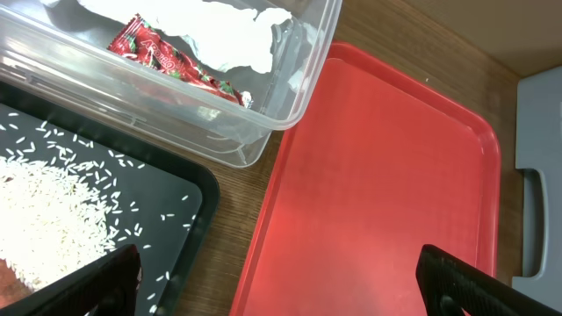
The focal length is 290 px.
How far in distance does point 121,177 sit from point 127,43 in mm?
117

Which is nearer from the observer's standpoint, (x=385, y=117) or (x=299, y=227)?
(x=299, y=227)

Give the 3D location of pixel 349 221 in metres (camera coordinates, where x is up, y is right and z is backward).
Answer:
(-0.067, 0.073, -0.305)

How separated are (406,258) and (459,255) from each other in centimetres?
8.3

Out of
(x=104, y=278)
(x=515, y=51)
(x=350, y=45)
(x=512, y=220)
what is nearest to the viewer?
(x=104, y=278)

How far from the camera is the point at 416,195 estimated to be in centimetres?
34.3

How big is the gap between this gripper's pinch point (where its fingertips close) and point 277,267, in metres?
0.19

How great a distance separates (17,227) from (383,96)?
377 millimetres

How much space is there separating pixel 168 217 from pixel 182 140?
0.230 feet

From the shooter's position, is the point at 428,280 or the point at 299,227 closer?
the point at 428,280

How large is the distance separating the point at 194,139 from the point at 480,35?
45.0cm

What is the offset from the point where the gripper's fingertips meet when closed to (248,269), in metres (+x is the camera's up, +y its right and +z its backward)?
(-0.064, -0.028, -0.154)

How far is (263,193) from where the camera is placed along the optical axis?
28.2cm

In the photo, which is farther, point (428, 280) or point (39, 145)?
point (39, 145)

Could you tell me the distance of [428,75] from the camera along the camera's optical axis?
1.301ft

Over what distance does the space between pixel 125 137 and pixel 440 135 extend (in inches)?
14.45

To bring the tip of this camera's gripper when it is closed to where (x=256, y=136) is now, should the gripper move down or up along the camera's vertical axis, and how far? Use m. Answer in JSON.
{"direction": "up", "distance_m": 0.054}

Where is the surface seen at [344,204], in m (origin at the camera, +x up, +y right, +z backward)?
(-0.050, 0.067, -0.307)

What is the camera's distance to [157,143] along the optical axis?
25.6cm

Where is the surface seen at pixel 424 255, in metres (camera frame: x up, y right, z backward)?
(-0.031, 0.046, -0.091)

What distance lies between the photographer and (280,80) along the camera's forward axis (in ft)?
0.99

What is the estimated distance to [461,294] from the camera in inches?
2.88

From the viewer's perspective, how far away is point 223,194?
0.27 metres

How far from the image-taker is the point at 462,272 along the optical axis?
7.3 centimetres

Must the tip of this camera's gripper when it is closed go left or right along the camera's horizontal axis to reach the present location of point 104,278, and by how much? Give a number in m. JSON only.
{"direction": "left", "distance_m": 0.047}

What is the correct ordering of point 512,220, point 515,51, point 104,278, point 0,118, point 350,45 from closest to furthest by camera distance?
point 104,278, point 0,118, point 350,45, point 512,220, point 515,51

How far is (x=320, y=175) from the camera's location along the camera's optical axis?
30.4cm
